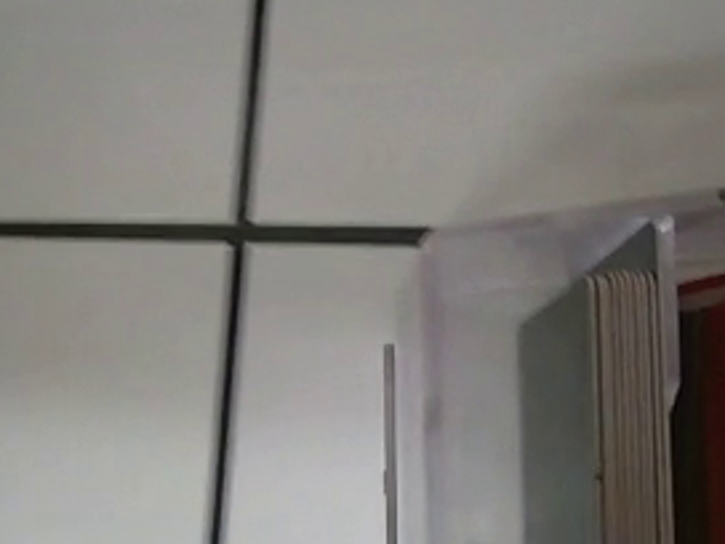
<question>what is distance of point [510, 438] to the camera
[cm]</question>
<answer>about 18.6 centimeters</answer>
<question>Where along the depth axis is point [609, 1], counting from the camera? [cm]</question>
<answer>about 19.2 centimeters</answer>
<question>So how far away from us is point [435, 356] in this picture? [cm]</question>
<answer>about 19.3 centimeters</answer>
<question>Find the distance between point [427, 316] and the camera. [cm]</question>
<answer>about 19.5 centimeters</answer>
